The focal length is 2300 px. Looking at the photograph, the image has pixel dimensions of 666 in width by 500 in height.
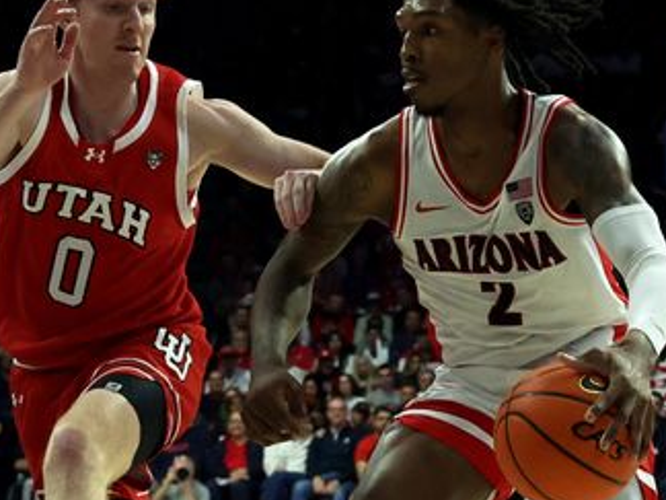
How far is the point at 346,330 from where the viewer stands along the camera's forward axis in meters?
20.5

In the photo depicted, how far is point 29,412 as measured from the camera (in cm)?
555

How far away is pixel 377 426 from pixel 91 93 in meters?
12.1

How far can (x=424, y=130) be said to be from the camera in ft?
16.3

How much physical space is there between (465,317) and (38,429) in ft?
3.78

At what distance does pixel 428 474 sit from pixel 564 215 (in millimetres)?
615

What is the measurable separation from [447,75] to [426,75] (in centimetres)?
5

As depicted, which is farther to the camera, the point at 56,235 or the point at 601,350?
the point at 56,235

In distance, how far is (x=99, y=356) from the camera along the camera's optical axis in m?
5.46

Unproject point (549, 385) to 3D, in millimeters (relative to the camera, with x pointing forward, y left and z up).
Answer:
(4463, -421, -263)

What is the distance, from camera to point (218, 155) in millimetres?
5654

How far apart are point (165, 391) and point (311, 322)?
51.3ft

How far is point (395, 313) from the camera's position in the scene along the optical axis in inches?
798

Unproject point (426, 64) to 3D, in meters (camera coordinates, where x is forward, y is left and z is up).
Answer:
(4.86, -0.20, 0.39)

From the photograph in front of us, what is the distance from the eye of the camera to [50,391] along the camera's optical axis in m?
5.50

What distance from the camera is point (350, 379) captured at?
18165mm

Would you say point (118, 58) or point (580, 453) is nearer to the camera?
point (580, 453)

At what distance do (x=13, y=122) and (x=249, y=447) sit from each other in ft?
43.8

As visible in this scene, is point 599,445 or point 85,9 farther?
point 85,9

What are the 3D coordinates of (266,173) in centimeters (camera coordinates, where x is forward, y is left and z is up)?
(558, 16, 18)

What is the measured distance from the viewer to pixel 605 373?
13.8 feet
